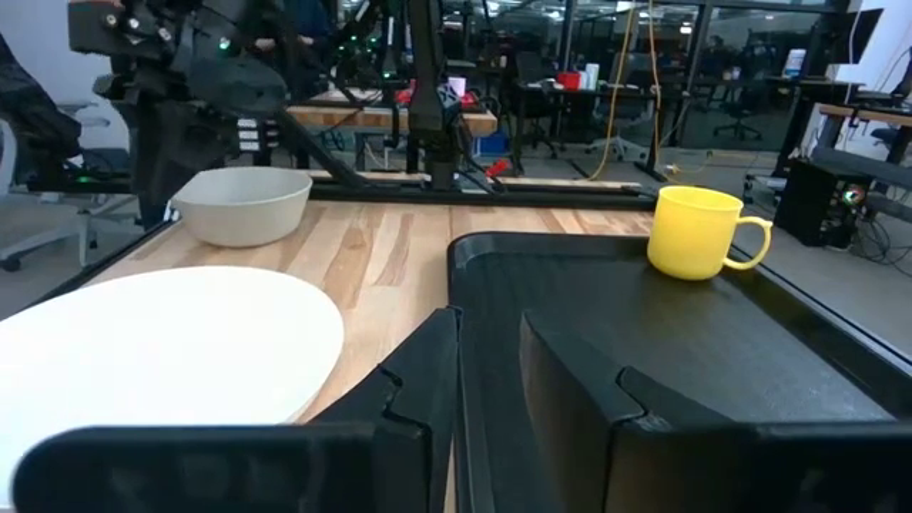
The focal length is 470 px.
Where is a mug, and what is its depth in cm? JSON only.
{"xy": [698, 213], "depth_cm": 49.5}
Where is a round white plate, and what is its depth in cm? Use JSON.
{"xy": [194, 346], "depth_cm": 37.3}
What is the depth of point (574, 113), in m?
3.832
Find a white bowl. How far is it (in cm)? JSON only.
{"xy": [238, 204], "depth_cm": 50.4}
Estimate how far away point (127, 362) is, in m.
0.349
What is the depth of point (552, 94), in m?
3.556
